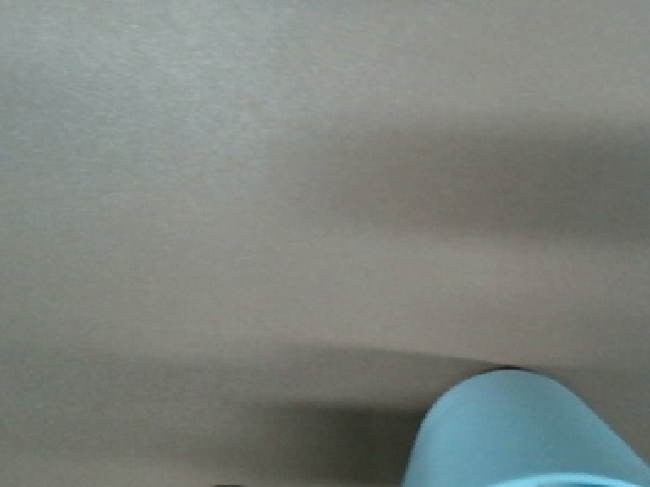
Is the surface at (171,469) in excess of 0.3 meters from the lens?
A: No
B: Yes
A
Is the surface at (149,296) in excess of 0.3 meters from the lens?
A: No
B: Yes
A
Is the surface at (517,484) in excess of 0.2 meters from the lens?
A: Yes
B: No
B
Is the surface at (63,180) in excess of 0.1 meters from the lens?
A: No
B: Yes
B
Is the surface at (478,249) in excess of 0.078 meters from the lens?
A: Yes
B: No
A
